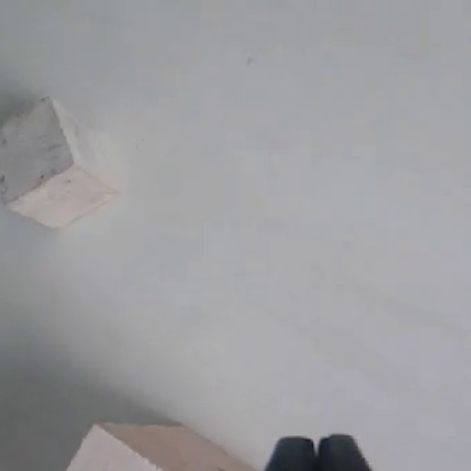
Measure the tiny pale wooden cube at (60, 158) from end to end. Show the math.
Real span ≈ 5.5 cm
Endpoints: (0, 190), (97, 139)
Span in the image = √((97 − 0)² + (190 − 139)²) = 110 px
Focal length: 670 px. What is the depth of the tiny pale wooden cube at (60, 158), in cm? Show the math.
Distance from the camera = focal length × real span / span in the image = 670 × 5.5 / 110 = 33.5 cm
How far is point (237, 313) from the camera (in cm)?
31.7
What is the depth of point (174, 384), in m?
0.319
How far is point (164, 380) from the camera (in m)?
0.320
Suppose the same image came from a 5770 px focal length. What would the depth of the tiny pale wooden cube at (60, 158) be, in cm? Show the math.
Distance from the camera = focal length × real span / span in the image = 5770 × 5.5 / 110 = 288.5 cm
